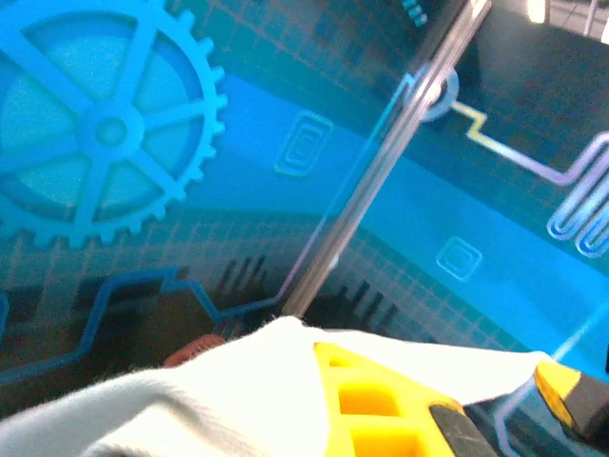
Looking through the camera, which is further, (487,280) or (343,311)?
(343,311)

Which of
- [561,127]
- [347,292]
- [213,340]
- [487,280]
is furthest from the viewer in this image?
[347,292]

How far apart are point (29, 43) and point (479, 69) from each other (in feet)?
2.462

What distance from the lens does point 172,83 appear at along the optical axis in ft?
1.300

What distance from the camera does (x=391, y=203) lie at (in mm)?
855

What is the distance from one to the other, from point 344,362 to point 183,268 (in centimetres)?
55.2

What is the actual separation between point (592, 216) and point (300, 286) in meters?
0.631

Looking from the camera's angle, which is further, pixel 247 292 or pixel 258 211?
pixel 247 292

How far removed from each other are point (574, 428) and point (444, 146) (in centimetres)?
55.5

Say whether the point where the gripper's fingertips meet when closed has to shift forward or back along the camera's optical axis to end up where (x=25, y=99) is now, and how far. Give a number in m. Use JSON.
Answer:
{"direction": "forward", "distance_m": 0.215}

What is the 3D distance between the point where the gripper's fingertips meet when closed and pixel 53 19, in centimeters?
34.6

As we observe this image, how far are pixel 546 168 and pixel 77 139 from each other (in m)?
0.751

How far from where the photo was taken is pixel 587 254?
0.657 m

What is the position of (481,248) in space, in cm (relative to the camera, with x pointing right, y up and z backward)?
(36.3, -4.3, -75.4)

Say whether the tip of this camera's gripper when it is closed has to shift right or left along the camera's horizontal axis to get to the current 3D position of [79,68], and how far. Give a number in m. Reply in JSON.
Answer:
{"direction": "left", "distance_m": 0.200}

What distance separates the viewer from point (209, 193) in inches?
21.13

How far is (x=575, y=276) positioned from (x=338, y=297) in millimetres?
499

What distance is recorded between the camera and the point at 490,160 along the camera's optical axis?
29.08 inches

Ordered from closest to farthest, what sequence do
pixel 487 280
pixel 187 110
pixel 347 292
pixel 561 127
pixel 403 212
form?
pixel 187 110 < pixel 561 127 < pixel 487 280 < pixel 403 212 < pixel 347 292

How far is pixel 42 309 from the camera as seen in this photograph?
0.440m

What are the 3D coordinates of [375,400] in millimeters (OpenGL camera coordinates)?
(14, -33, -71)

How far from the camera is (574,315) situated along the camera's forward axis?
0.672m

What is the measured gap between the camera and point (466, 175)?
76.4 centimetres

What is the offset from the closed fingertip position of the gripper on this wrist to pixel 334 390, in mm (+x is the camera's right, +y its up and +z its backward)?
(4, 4, 25)

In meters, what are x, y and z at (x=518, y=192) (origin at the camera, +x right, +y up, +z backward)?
(0.415, 0.068, -0.714)

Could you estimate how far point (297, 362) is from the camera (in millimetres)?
78
